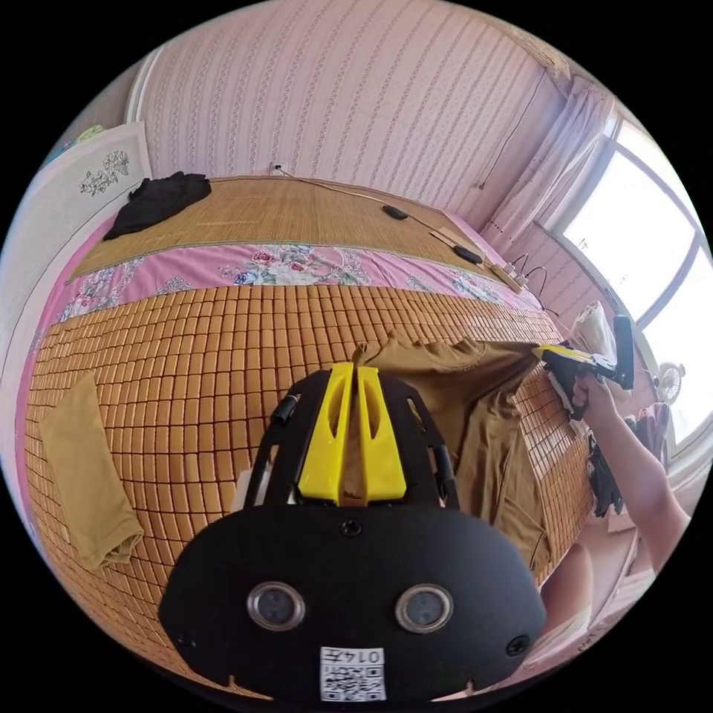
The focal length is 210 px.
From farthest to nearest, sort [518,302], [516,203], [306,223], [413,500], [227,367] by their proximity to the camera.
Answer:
[516,203] > [518,302] > [306,223] > [227,367] > [413,500]

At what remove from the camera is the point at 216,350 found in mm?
313

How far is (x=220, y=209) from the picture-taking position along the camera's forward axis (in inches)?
22.75

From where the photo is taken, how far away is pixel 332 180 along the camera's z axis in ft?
3.453

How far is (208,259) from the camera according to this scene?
1.374 feet

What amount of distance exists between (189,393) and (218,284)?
261 millimetres

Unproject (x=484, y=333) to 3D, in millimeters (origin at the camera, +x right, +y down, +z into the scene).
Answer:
(380, -93, 565)

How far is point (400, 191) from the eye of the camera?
1.217 m

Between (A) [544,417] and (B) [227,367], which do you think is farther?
(A) [544,417]

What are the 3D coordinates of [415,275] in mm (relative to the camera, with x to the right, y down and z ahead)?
(177, -279, 612)

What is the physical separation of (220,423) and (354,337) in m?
0.282

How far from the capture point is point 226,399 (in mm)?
279

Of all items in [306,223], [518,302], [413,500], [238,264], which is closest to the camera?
[413,500]

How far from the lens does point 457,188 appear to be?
47.96 inches

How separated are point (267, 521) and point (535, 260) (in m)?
2.105

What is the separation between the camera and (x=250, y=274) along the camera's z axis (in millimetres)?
428

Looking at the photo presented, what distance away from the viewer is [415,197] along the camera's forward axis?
1277 mm

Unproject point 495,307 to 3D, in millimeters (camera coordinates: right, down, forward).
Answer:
(520, -215, 687)

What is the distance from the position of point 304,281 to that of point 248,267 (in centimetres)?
14.8

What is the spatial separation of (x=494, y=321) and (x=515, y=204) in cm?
149.1

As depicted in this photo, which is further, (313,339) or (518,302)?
(518,302)

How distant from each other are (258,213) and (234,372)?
2.172ft

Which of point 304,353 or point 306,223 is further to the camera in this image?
point 306,223
